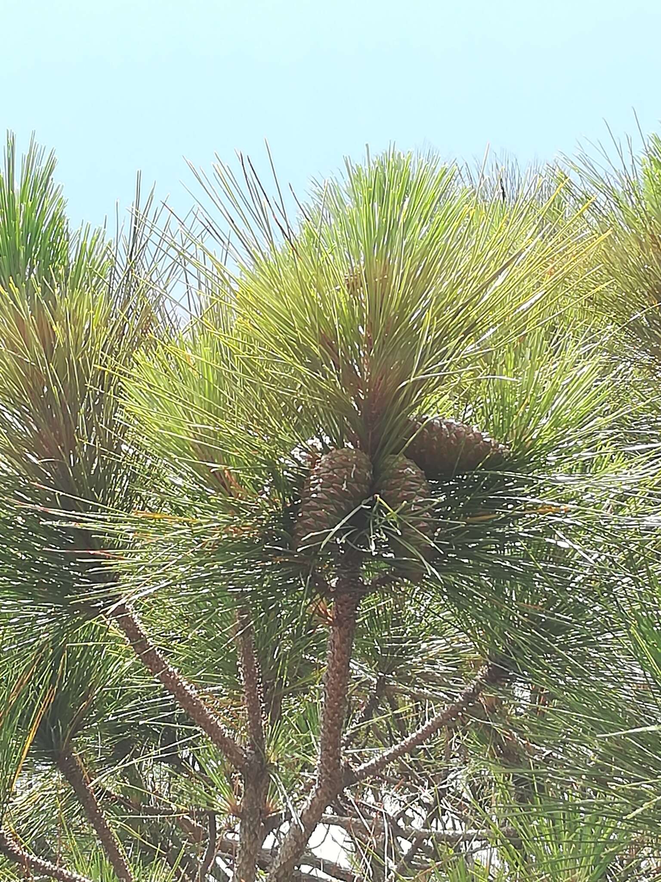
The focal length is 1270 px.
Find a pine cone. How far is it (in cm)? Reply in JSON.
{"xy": [409, 513], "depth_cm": 105.7}
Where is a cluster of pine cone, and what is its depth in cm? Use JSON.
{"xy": [392, 486], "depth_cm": 107.4}
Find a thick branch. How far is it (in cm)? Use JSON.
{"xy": [431, 725], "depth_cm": 138.9}
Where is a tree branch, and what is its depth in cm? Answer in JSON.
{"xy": [175, 684], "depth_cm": 122.9}
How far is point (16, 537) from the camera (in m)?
1.251
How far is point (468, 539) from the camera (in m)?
1.123
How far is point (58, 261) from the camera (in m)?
1.433
